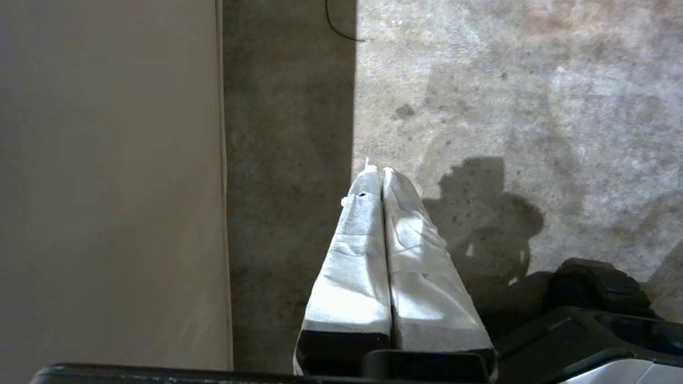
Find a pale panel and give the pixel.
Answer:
(102, 175)

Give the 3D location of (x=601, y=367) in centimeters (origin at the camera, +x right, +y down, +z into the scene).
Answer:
(21.2, 14.4, 28.4)

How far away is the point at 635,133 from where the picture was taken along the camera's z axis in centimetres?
48.2

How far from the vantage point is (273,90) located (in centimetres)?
49.4

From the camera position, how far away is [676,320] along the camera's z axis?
0.536 meters

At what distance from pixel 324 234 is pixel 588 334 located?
13.36 inches

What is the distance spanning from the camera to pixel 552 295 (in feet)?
1.696

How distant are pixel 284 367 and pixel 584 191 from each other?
54.4 centimetres

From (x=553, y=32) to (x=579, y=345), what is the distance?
382mm

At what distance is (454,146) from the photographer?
19.63 inches

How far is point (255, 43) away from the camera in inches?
19.00

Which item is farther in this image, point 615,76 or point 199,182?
point 615,76

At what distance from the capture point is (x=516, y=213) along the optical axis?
1.685 ft

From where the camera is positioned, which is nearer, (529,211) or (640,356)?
(640,356)

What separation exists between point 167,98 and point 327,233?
341mm

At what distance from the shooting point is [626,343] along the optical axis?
295 millimetres

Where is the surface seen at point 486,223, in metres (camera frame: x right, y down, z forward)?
(0.213, 0.047, 0.519)

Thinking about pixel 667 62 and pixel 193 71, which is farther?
pixel 667 62
